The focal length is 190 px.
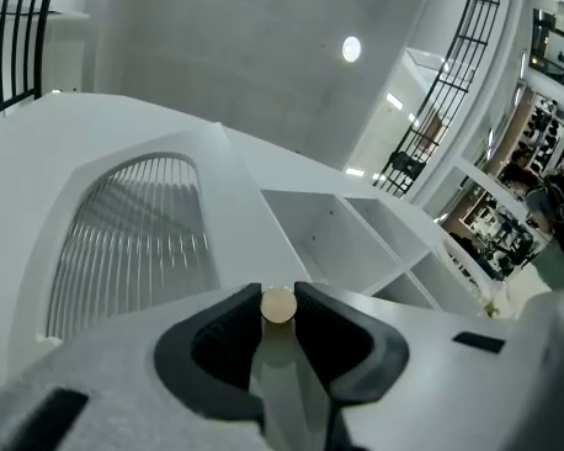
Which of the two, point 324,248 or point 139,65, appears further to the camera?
point 139,65

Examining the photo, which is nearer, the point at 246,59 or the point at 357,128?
the point at 246,59

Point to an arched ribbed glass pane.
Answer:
[127,248]

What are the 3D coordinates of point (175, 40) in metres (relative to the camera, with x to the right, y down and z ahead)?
(-2.062, -3.466, 2.164)

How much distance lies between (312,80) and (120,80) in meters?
4.356

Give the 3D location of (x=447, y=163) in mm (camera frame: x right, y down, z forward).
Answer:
(3492, -1158, 3015)

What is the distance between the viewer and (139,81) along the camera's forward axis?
8.035ft

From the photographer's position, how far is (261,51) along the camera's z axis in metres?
2.967

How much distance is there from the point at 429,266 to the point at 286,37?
191.37 inches

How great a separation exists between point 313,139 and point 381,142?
2370 mm

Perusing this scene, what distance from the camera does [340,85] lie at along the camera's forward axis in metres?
4.039

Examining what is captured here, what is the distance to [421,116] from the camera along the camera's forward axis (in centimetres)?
367.4

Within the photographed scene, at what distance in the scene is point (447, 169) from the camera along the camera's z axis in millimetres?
3043

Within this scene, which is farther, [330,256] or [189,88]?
[189,88]

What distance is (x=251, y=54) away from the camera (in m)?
2.969

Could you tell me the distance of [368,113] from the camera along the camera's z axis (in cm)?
470.7

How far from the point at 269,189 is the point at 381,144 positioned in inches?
258.90

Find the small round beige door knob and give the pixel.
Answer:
(278, 304)

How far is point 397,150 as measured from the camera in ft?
13.551
